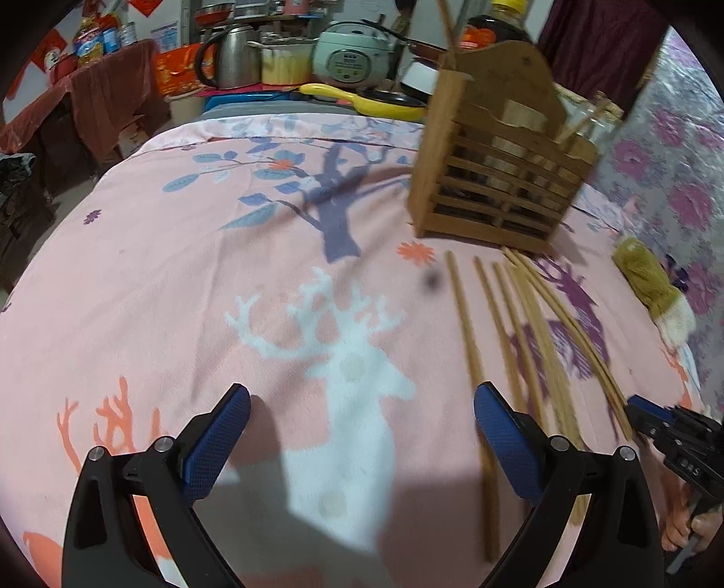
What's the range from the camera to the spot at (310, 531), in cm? Approximately 8.9 cm
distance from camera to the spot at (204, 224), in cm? Approximately 18.4 cm
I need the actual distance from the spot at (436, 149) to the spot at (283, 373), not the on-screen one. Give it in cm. Approximately 18.0 cm
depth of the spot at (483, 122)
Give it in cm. Approximately 14.4 cm
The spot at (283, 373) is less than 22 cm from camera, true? Yes
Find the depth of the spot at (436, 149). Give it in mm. Approximately 175 mm
